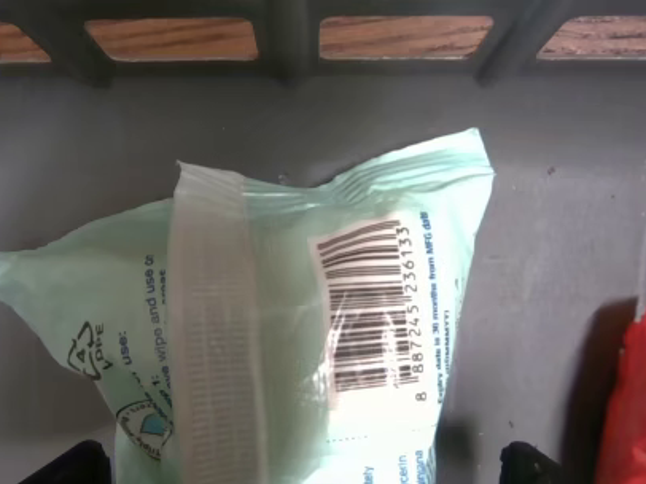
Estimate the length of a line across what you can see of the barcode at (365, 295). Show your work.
Physical size ~ 2.1 cm
Edges: (357, 229), (378, 386)
Apparent size = sqrt((378 - 357)**2 + (386 - 229)**2) = 158 px
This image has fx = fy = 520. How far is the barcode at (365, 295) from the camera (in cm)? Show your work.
Depth = focal length * physical size / apparent size = 520 * 2.1 / 158 = 6.9 cm
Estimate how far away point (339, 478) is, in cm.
6.5
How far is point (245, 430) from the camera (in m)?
0.07
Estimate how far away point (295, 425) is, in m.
0.07
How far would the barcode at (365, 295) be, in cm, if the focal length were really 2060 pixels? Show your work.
Depth = focal length * physical size / apparent size = 2060 * 2.1 / 158 = 27.4 cm
